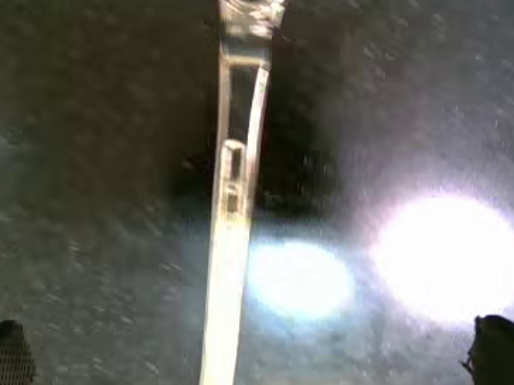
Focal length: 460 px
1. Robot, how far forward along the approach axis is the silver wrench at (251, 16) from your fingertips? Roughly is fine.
9 centimetres
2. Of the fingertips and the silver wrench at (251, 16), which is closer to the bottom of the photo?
the fingertips
